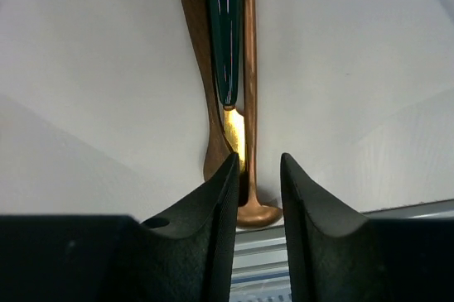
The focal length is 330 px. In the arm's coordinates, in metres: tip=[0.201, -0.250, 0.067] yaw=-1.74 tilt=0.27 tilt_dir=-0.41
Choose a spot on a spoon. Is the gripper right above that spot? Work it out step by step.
Spoon: pixel (253, 215)
Going straight down, the gripper lands at: (253, 103)
Error right in the picture ≈ -0.002 m
Error up in the picture ≈ -0.096 m
Picture right, in the arm's axes = (cos(yaw), sin(yaw)) = (cos(-1.74), sin(-1.74)) = (-0.168, -0.986)
Picture up, in the arm's axes = (-sin(yaw), cos(yaw)) = (0.986, -0.168)
Move = error right × picture right + error up × picture up = -0.002 × (-0.168, -0.986) + (-0.096) × (0.986, -0.168) = (-0.094, 0.018) m
Target = tip + move = (0.201, -0.250) + (-0.094, 0.018) = (0.107, -0.232) m
Length of the move = √((-0.094)² + 0.018²) = 0.096 m
Lined up (within 0.02 m)? 0.096 ≥ 0.02, so no
